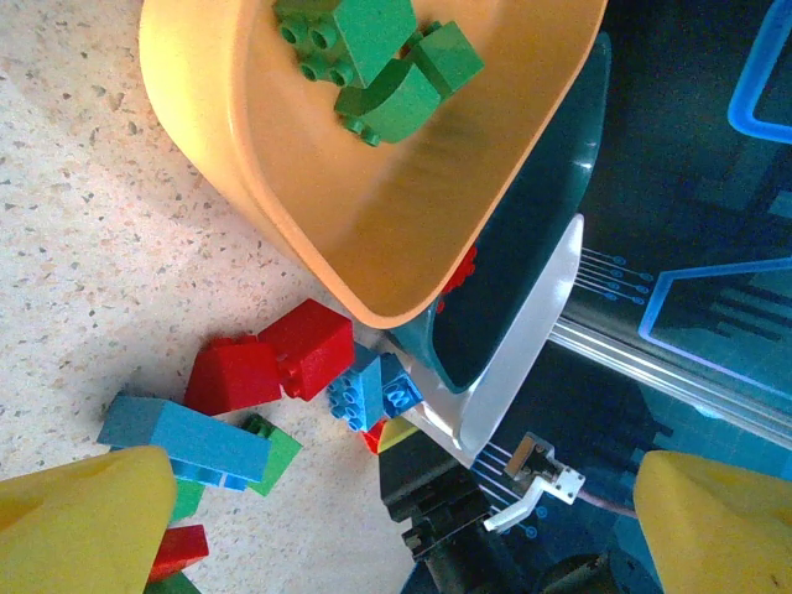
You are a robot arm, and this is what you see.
forward reach from the gripper tips to the green lego seen at (389, 110) = 0.159 m.
side offset from the fingertips to the red lego seen at (235, 376) = Left 0.075 m.
TCP to the small red plastic brick seen at (312, 343) along tool axis = 0.138 m.
fingertips to the orange-yellow container seen at (384, 219) along approach axis = 0.180 m.
alignment offset from the gripper's centerline to the green lego seen at (389, 110) = Left 0.007 m and up 0.049 m.
the red lego seen at (235, 376) distance along gripper axis = 0.106 m.
